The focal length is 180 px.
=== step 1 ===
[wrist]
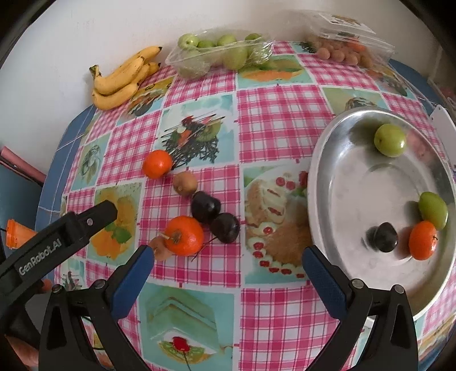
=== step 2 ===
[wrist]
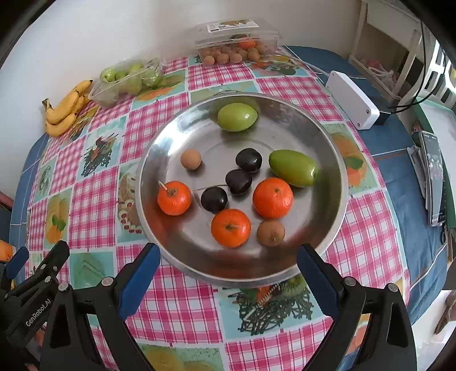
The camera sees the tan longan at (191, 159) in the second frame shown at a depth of 0.196 meters.
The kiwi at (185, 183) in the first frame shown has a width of 0.025 meters.
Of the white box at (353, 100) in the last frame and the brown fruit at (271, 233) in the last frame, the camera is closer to the brown fruit.
